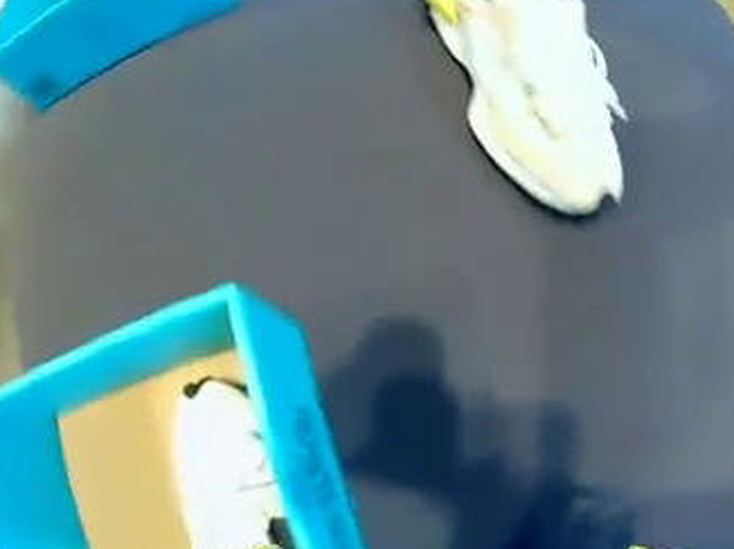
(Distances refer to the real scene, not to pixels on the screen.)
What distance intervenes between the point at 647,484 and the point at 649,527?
43 mm

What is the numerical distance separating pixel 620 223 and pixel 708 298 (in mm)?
117

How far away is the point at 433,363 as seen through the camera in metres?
0.389

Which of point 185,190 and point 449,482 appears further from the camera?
point 185,190

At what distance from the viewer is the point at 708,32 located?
461 millimetres

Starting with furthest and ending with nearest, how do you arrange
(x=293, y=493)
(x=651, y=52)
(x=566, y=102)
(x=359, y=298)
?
(x=651, y=52) → (x=359, y=298) → (x=566, y=102) → (x=293, y=493)

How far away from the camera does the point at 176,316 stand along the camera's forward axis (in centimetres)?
27.5

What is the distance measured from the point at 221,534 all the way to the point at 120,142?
0.428 metres

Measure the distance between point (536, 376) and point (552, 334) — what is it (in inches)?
1.58

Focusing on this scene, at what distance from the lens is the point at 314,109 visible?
462 mm

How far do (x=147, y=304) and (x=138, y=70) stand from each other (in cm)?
30.7

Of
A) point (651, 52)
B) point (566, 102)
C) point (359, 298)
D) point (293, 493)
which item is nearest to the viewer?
point (293, 493)

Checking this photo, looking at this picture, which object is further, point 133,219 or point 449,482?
point 133,219

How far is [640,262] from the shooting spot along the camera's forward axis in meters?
0.393

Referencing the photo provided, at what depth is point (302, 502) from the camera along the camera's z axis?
0.816 feet

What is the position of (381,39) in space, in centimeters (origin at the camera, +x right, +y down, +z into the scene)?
(0.5, -26.0, 47.9)

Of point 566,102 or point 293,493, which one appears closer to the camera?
point 293,493

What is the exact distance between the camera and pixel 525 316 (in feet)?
1.282

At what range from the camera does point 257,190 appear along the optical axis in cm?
44.6

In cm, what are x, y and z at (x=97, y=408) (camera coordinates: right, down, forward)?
(-27.2, 11.4, 40.6)

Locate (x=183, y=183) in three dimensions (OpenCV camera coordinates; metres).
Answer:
(-0.188, -0.099, 0.458)

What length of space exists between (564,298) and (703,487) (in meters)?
0.233

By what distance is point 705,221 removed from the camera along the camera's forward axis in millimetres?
397
